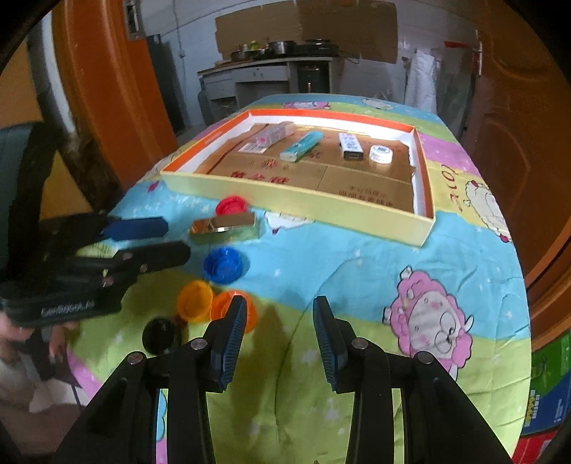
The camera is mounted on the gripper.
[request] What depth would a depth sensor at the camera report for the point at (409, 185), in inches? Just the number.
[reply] 8.3
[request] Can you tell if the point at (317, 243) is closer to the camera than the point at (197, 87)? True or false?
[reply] true
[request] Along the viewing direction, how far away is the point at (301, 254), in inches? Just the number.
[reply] 6.8
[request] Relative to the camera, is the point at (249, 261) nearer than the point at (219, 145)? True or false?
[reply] true
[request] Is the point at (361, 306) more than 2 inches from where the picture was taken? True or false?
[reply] true
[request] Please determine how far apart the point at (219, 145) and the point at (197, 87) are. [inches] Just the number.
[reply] 103.5
